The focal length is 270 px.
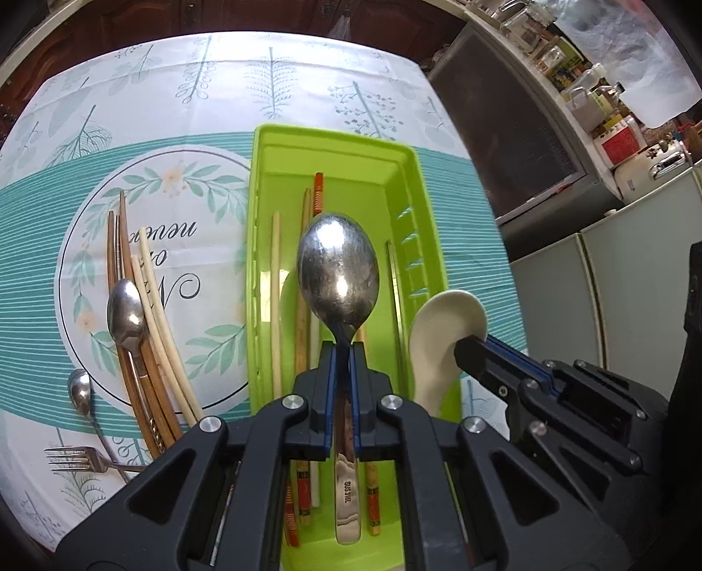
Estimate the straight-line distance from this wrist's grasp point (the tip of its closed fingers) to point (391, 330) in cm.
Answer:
6.7

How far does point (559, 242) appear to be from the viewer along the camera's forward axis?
443mm

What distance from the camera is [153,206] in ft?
0.522

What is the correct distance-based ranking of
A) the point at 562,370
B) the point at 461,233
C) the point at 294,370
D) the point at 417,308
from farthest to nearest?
1. the point at 461,233
2. the point at 417,308
3. the point at 294,370
4. the point at 562,370

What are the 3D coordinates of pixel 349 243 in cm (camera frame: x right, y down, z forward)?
(0.3, -1.5, 12.9)

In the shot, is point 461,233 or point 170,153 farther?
point 461,233

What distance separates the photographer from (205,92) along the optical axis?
0.201 meters

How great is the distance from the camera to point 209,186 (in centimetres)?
17.8

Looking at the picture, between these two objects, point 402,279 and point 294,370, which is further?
point 402,279

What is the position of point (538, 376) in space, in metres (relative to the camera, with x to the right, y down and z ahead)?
(0.085, 0.044, 0.089)

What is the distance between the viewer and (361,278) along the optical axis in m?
0.124

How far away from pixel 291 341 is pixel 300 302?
0.082ft

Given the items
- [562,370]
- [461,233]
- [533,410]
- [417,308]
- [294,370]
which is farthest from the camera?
[461,233]

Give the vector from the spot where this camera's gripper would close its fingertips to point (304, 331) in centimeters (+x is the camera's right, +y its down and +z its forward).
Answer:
(-2.5, 0.0, 3.5)

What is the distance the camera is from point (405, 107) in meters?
0.284

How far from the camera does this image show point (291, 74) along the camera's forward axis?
24.3cm

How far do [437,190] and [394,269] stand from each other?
0.366ft

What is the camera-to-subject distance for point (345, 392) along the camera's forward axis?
111 mm

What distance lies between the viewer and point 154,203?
0.160 meters

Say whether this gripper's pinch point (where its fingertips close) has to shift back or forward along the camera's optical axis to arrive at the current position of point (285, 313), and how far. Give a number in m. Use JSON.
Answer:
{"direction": "forward", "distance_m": 0.038}

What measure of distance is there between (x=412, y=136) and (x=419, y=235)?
0.157 m

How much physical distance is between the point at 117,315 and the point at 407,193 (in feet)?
0.716

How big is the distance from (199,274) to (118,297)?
6.0 centimetres

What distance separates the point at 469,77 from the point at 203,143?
753mm

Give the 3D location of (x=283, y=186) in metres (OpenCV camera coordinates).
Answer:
(-0.046, -0.067, 0.192)

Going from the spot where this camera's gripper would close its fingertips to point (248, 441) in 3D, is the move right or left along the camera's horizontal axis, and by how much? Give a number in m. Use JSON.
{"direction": "left", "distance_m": 0.026}

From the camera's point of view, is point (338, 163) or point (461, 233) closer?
point (338, 163)
